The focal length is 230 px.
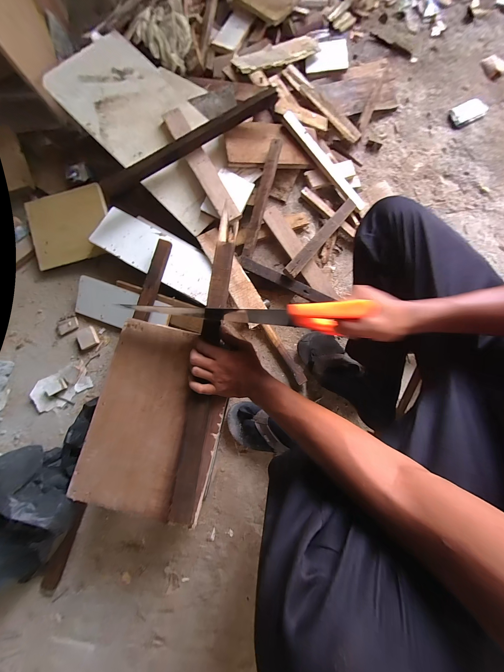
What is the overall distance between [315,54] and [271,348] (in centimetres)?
96.6

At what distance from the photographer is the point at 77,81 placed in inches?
24.35

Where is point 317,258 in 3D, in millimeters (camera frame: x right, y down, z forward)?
(202, -238, 696)

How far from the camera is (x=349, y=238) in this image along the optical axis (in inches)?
28.22

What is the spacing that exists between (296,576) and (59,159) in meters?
1.080

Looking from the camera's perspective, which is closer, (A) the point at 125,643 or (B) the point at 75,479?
(B) the point at 75,479

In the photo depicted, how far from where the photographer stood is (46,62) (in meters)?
0.646

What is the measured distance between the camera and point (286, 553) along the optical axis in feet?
0.720

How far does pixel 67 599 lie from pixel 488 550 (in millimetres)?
875

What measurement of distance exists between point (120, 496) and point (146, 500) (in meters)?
0.048

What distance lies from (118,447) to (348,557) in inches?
14.89

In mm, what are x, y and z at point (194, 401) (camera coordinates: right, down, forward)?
(-96, 110, 400)

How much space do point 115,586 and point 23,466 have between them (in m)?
0.358

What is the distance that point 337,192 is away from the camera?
707mm

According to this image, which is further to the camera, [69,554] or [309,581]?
[69,554]

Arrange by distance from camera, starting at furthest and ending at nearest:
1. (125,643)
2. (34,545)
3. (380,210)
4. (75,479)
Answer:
(125,643)
(34,545)
(380,210)
(75,479)

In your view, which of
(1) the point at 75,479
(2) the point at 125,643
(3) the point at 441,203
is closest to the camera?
(1) the point at 75,479

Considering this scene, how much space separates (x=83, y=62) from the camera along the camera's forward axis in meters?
0.618

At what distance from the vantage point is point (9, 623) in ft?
1.885

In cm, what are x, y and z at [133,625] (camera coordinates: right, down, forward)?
(-27.5, 67.7, 56.6)

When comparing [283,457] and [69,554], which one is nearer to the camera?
[283,457]

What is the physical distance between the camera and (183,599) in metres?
0.565

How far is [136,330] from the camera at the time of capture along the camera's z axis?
440 mm
